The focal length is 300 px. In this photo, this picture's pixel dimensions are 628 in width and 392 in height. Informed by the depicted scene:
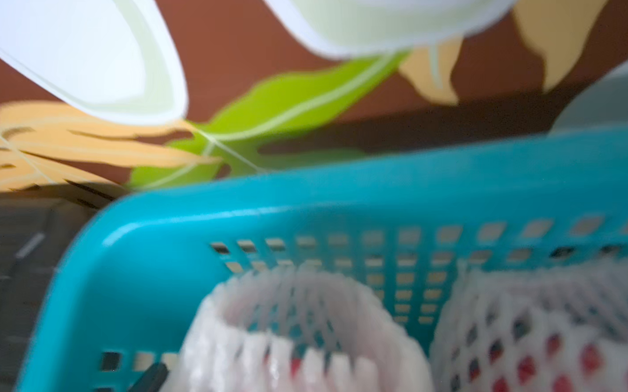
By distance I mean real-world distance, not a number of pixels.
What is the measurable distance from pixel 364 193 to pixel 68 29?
116mm

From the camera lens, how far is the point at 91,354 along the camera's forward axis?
88 mm

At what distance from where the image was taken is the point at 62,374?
79 millimetres

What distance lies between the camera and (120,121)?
0.139 m

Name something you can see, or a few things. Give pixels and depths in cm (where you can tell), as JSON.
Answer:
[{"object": "netted neighbour", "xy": [564, 375]}, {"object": "blue basket", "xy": [261, 204], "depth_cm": 9.0}]

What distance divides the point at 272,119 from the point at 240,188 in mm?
54

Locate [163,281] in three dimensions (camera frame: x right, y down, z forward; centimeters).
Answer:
(-5.9, 3.1, 10.9)

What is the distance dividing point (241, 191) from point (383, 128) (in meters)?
0.078

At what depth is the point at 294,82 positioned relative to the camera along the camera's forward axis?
120 millimetres

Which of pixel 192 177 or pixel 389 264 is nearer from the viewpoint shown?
pixel 389 264

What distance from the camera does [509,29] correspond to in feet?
0.345

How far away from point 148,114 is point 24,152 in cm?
10.4

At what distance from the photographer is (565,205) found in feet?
0.273

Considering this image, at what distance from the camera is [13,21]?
9.5 centimetres

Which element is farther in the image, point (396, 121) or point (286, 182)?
point (396, 121)

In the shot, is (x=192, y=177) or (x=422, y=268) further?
(x=192, y=177)

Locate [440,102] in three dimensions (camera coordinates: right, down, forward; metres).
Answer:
(0.049, -0.034, 0.131)

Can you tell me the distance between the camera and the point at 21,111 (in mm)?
133
